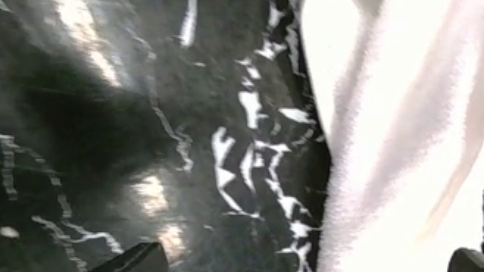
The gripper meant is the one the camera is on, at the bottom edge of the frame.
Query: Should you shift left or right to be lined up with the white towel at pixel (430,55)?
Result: right
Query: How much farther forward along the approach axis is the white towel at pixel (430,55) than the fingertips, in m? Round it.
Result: 0.10 m
